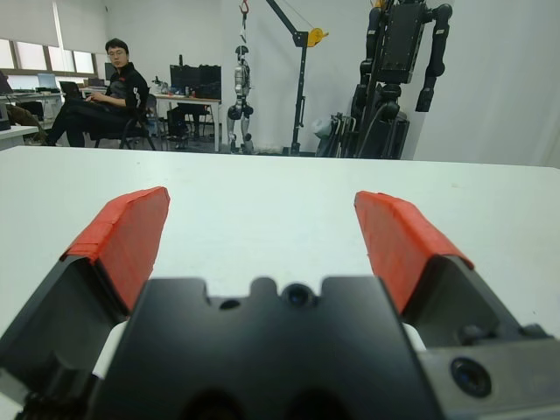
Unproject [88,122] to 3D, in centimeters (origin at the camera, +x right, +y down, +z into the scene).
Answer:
(-163.0, -91.5, 245.1)

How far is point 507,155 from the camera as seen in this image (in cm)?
251.7

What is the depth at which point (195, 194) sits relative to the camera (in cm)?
40.9

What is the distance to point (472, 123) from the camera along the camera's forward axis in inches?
97.78

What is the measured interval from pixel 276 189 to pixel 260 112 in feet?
10.454

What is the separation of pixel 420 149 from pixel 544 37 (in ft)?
4.345

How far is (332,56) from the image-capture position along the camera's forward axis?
3014 millimetres

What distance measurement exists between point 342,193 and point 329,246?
7.09 inches

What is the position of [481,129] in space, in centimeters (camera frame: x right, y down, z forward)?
(208.0, -86.6, 247.8)

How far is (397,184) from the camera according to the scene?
499 millimetres

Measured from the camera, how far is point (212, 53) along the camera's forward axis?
3.773 metres

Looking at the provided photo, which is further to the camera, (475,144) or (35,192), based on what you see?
(475,144)

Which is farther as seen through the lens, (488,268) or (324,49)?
(324,49)

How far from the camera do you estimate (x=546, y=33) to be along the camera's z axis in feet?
6.842

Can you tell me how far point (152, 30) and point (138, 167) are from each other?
4.391 m

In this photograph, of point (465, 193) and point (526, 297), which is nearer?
point (526, 297)

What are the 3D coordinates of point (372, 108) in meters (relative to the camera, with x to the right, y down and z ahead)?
(0.909, -0.925, 2.192)

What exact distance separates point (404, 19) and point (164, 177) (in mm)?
2066

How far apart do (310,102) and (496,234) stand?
328.8cm

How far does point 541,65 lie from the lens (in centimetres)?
218.5

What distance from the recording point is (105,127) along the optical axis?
8.317 feet

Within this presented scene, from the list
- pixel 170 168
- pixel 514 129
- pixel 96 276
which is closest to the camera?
pixel 96 276

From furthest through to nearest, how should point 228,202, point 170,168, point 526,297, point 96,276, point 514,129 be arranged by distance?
point 514,129 → point 170,168 → point 228,202 → point 526,297 → point 96,276
